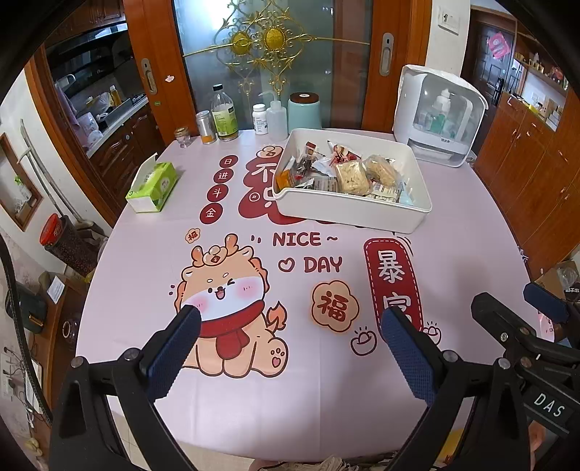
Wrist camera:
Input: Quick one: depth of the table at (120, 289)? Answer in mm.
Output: From where the picture was taken, the table at (120, 289) is about 383 millimeters away.
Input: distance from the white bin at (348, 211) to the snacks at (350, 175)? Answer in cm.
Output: Measured in 3D, the distance from the white bin at (348, 211) to the snacks at (350, 175) is 9.3 centimeters.
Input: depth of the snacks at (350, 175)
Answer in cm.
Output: The camera sees the snacks at (350, 175) at a depth of 44.5 centimeters.
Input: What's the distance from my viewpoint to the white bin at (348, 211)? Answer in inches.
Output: The white bin at (348, 211) has a depth from the camera of 16.1 inches.
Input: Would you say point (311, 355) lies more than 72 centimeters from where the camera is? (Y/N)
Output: N
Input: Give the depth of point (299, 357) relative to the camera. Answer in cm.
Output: The camera is separated from point (299, 357) by 31.3 centimeters.
